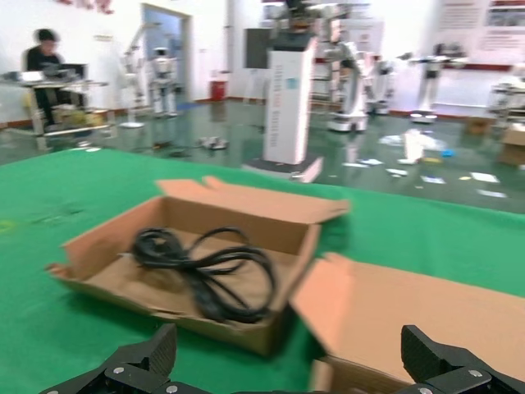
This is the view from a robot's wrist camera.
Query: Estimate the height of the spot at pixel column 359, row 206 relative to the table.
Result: Relative to the table, the height of the spot at pixel column 359, row 206 is 0.0 cm.
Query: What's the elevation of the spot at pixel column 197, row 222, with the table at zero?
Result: The spot at pixel column 197, row 222 is 1.9 cm above the table.
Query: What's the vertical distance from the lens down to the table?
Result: The camera is 24.5 cm above the table.
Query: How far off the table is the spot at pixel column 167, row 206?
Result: Relative to the table, the height of the spot at pixel column 167, row 206 is 3.7 cm.
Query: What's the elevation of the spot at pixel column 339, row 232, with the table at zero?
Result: Measured up from the table, the spot at pixel column 339, row 232 is at 0.0 cm.
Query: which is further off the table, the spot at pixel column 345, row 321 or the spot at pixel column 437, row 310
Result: The one that's higher is the spot at pixel column 345, row 321.
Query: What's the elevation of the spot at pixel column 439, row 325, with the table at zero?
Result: Relative to the table, the height of the spot at pixel column 439, row 325 is 2.3 cm.
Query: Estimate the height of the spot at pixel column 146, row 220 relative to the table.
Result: Relative to the table, the height of the spot at pixel column 146, row 220 is 3.0 cm.
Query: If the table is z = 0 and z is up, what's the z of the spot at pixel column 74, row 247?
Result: Measured up from the table, the spot at pixel column 74, row 247 is at 4.9 cm.
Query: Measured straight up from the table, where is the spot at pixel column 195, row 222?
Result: The spot at pixel column 195, row 222 is 1.9 cm above the table.
